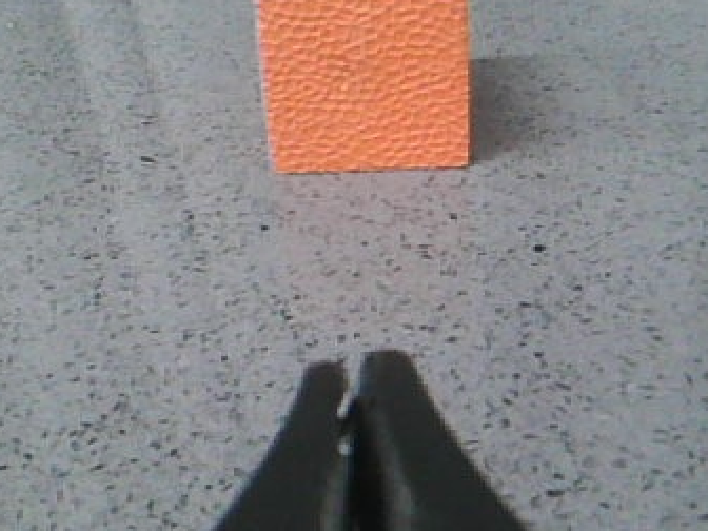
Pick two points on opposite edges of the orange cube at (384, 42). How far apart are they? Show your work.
Physical span ≈ 5.8 cm
Opposite edges: (261, 50), (469, 38)
Span in pixels = sqrt((469 - 261)^2 + (50 - 38)^2) = 208 px
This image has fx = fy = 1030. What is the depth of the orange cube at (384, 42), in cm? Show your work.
Distance from the camera = focal length * physical span / span in pixels = 1030 * 5.8 / 208 = 28.7 cm
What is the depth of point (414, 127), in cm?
30.2
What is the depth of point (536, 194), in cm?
29.4
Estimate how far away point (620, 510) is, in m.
0.195
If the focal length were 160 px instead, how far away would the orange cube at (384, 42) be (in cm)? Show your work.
Distance from the camera = focal length * physical span / span in pixels = 160 * 5.8 / 208 = 4.5 cm
